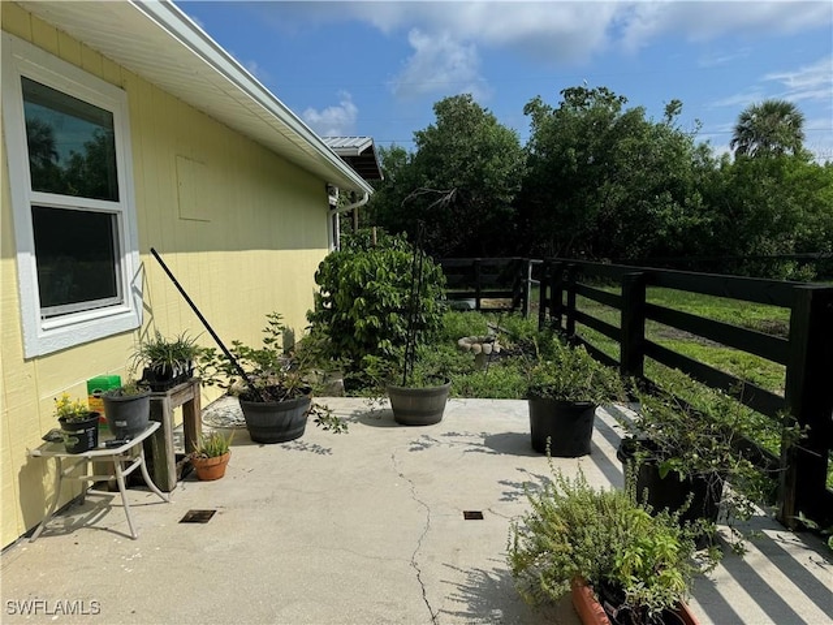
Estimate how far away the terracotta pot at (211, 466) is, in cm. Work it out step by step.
Edges: (191, 460), (229, 460)
Actual size: about 20.7 cm
Size in the image = 229 - 191 = 38 px
Focal length: about 550 px
Distance = focal length * actual size / size in the image = 550 * 20.7 / 38 = 299.6 cm
